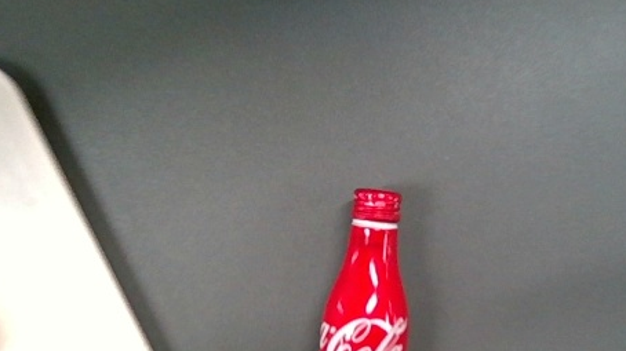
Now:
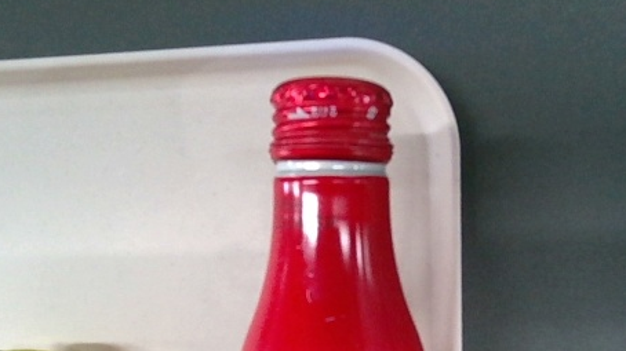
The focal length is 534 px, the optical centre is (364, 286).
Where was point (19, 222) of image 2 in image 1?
out of view
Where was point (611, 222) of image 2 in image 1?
[121, 99]
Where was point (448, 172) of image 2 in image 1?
[24, 106]
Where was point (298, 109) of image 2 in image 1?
moved
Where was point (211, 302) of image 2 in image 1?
out of view
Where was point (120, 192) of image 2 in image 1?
out of view
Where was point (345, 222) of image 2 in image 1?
moved
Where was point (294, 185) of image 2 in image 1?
moved
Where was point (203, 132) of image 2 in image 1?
out of view
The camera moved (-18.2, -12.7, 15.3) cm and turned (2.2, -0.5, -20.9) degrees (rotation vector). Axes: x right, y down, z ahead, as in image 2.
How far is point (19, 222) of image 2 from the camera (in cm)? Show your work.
Same point in image 1: out of view, so can't triangulate
Depth by eye ≈ 19.2 cm
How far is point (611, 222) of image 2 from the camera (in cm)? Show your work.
Same point in image 1: (121, 99)
Lens distortion: small
Without the rotation = (121, 99) rotated by (-2.2, 0.5, 20.9) degrees = (208, 50)
Shift in x = 208 - 611 = -403 px
Pixels from centre = 208 - 364 = -156 px
Depth = (focal length * move right - pixels from centre * move ahead) / shift = (534 * (-18.2) - (-156) * 15.3) / (-403) = (-9718.8 - (-2386.8)) / (-403) = -7332 / (-403) = 18.2 cm
